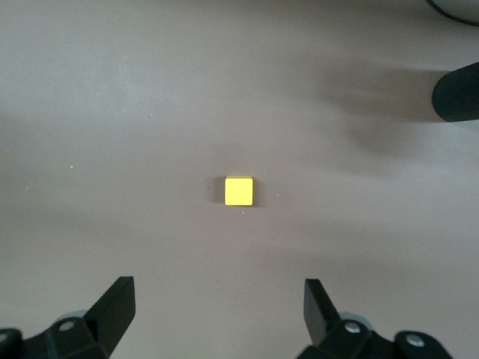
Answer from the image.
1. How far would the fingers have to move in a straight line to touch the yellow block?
approximately 0.371 metres
